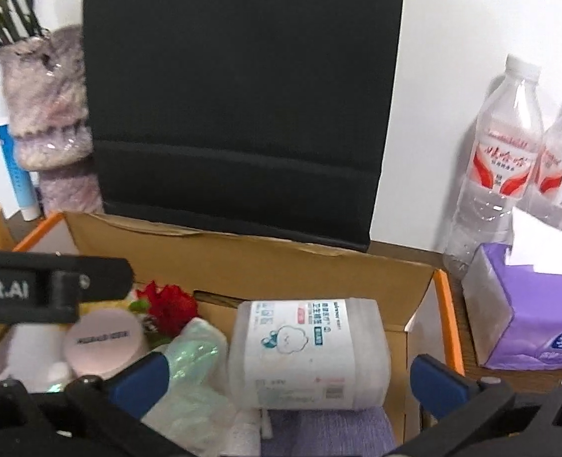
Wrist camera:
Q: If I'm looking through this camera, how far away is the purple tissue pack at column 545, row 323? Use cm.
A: 21.3 centimetres
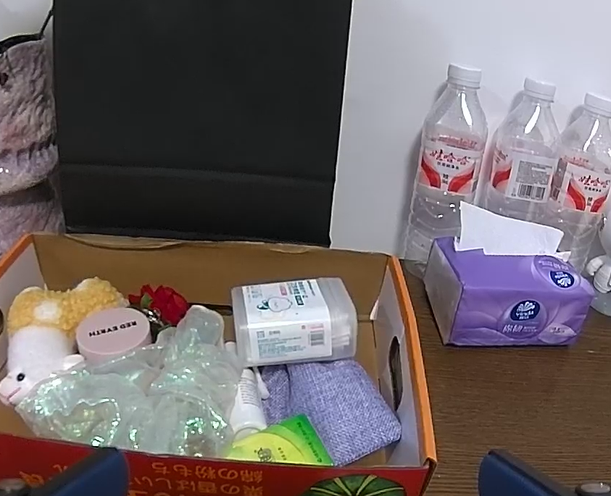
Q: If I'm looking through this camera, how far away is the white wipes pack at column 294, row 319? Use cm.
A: 35.7 centimetres
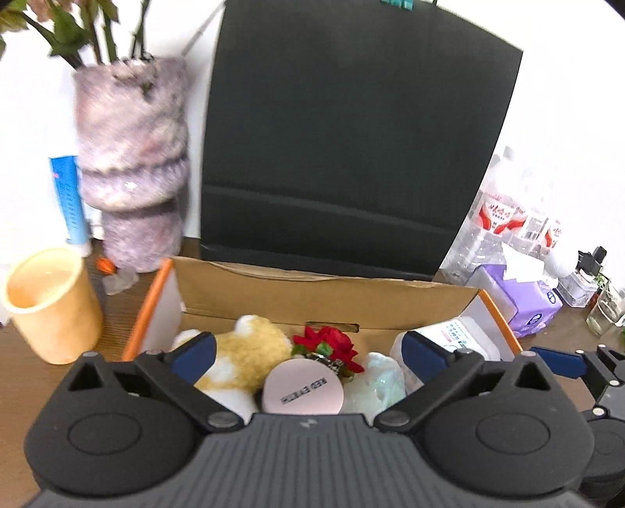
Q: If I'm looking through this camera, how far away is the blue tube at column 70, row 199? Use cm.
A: 25.7 centimetres
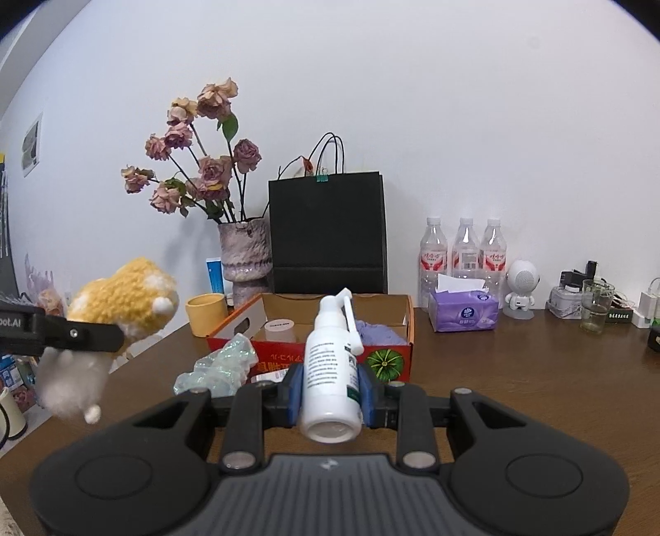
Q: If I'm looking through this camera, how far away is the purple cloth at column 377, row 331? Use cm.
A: 53.4 centimetres
